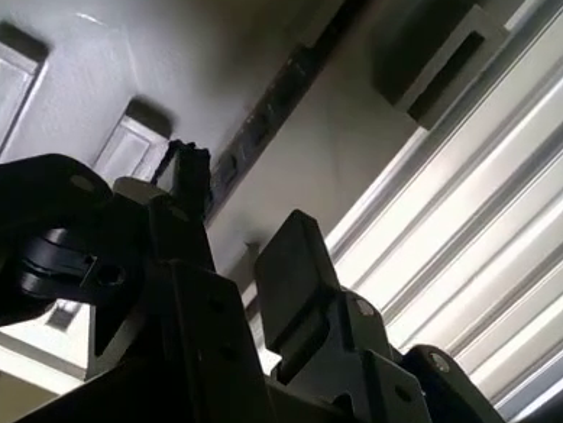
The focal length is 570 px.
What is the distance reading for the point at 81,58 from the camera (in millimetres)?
180

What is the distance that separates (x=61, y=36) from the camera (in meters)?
0.176

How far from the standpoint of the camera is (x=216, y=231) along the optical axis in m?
0.215

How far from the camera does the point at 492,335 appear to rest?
26.7 cm

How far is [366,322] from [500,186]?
0.448 feet

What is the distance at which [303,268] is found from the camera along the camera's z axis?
132 mm

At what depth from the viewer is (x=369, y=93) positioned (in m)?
0.198

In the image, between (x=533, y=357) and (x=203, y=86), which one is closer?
(x=203, y=86)

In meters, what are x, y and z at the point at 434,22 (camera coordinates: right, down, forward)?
(0.048, -0.060, 0.190)

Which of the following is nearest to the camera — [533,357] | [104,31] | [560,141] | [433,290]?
[104,31]

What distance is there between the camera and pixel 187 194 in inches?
5.05

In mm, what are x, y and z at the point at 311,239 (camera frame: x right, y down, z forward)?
(7, 7, 139)

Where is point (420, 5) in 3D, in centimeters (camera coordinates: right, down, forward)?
(4.3, -6.4, 18.7)

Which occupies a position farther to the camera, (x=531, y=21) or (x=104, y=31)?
(x=531, y=21)

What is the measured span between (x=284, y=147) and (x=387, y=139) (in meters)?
0.036

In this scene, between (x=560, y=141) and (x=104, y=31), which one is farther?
(x=560, y=141)

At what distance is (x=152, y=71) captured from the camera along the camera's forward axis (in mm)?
185

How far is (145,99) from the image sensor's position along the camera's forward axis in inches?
7.43

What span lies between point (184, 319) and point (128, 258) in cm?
2.6

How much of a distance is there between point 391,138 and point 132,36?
9.5 centimetres

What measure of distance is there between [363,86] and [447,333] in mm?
127

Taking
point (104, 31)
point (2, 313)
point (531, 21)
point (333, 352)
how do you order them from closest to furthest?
point (2, 313) → point (333, 352) → point (104, 31) → point (531, 21)

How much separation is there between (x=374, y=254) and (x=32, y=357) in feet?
0.518
